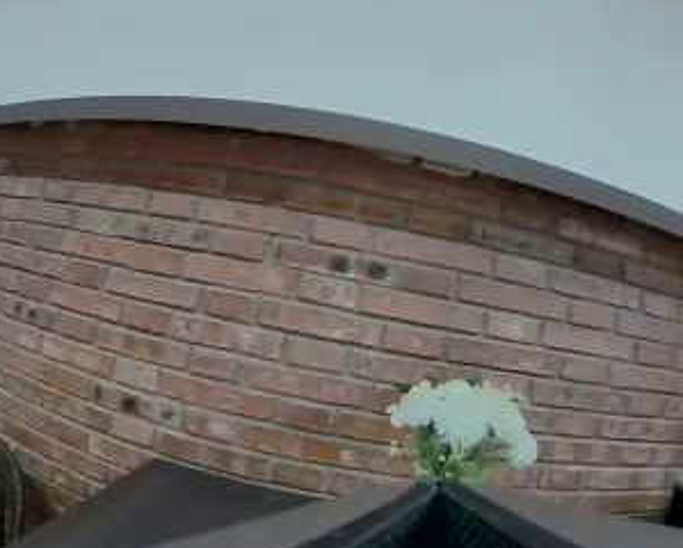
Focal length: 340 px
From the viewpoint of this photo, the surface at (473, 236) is 62.5 centimetres away.
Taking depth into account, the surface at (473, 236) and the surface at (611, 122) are 34.4 centimetres apart.
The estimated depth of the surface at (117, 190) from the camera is 73.6 centimetres.
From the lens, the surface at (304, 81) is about 56.0 centimetres away.
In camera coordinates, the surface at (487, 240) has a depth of 62.0 centimetres.
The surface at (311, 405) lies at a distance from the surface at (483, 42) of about 73.5 centimetres.
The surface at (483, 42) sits 53.6 centimetres from the camera.
